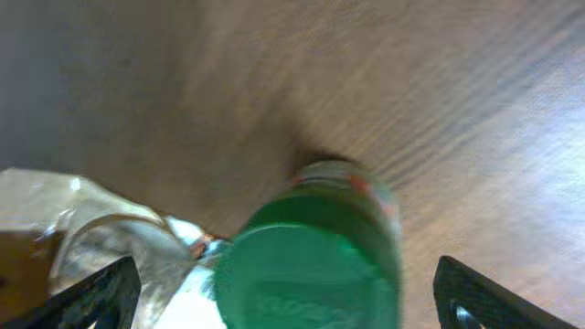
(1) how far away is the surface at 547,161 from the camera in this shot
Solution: Approximately 136 mm.
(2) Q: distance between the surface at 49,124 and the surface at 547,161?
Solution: Approximately 324 mm.
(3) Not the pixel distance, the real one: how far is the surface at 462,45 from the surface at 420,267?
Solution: Approximately 118 mm.
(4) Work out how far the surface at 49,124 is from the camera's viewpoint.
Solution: Approximately 231 mm.
